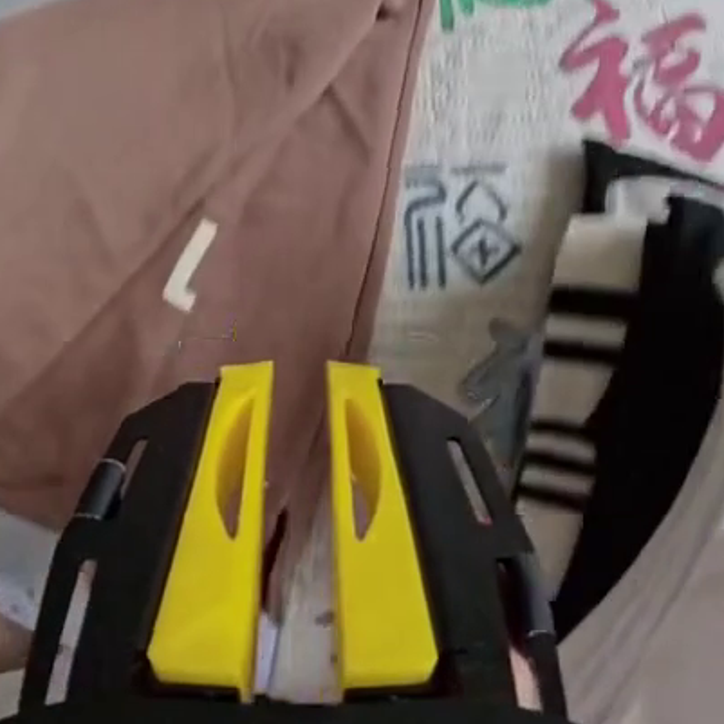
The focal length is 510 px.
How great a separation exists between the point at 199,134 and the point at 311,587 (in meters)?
0.249

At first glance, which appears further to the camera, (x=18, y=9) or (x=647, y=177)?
(x=18, y=9)

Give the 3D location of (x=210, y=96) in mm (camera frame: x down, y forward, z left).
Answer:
(-150, 254, 82)

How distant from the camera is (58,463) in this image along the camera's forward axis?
26.0 cm

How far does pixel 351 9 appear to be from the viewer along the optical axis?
24.6 centimetres

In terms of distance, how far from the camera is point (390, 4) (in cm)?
25.0

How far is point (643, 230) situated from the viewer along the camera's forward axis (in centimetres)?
18.0

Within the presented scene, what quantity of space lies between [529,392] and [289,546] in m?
0.143

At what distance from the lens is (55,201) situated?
0.869 ft

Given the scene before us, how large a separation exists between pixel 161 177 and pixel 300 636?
10.25 inches

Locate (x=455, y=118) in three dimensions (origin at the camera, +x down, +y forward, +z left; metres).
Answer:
(-0.131, 0.255, -0.053)

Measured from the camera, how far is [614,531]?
0.182 m

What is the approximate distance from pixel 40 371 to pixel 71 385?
25mm

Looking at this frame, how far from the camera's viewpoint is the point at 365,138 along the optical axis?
0.817 feet

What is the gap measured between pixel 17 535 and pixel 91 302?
17.8 cm

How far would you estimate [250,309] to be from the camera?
0.255 meters

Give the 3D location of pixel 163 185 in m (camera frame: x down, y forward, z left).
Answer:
(-0.096, 0.251, 0.106)

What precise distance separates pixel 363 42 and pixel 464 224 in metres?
0.118

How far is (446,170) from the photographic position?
255 mm
